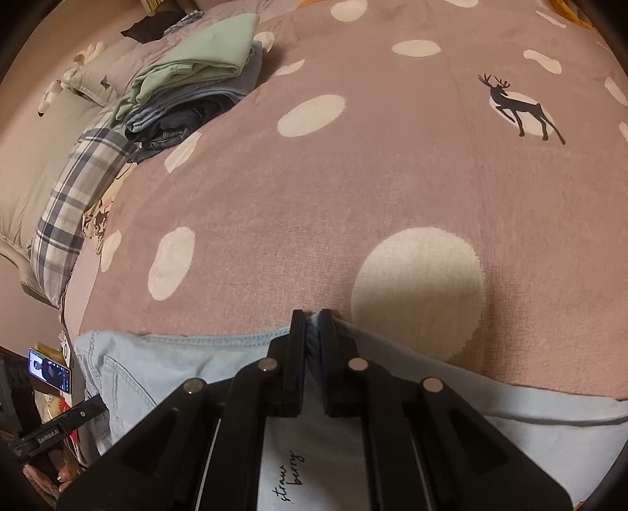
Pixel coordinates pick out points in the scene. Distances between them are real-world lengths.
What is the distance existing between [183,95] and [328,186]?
0.28 m

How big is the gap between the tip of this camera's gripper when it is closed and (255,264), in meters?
0.05

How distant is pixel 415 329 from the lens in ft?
0.32

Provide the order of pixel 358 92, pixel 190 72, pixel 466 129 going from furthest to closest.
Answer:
pixel 190 72
pixel 358 92
pixel 466 129

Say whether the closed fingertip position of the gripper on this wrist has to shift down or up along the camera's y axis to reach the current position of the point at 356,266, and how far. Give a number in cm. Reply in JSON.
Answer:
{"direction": "up", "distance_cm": 3.2}

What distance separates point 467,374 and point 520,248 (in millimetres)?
67

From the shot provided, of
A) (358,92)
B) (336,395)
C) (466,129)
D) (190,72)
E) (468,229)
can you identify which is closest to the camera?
(336,395)

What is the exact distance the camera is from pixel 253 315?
130 mm

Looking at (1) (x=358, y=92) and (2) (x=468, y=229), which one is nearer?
(2) (x=468, y=229)

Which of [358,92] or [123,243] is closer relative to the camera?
[358,92]

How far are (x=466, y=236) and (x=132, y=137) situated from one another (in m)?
0.48

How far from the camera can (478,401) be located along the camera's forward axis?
7.0 cm

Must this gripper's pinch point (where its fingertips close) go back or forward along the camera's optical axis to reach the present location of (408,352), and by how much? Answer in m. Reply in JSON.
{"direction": "back", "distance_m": 0.038}

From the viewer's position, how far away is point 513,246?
90 millimetres

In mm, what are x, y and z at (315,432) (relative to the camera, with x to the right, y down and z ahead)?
(0, 77, 86)

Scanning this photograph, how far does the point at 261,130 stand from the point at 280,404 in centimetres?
23.3

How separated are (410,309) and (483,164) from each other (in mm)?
101

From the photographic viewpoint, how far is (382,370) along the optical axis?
0.07 meters

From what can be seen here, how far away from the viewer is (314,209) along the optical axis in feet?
0.48

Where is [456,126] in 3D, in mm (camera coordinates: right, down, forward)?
(102, -94, 133)

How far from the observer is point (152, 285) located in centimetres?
18.3

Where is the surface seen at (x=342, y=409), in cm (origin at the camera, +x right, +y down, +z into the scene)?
(0.9, 4.8, 6.5)

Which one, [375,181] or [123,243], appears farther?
[123,243]

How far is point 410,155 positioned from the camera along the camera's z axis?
0.14 m

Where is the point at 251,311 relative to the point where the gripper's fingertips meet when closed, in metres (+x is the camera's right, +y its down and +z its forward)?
(-0.038, -0.006, 0.002)

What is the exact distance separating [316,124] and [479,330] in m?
0.19

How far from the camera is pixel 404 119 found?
0.15 metres
